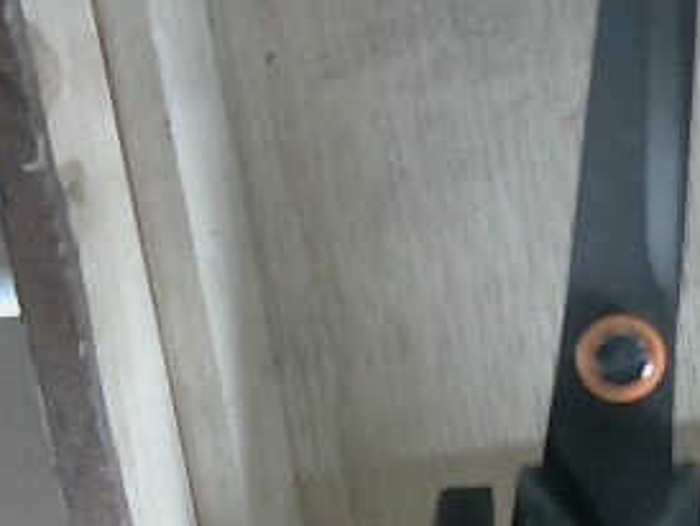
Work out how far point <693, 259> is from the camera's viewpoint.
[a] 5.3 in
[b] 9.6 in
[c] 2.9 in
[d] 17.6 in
[b]
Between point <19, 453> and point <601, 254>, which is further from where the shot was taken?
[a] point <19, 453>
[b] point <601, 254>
[a]
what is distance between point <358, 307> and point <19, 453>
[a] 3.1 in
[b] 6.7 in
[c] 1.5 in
[b]
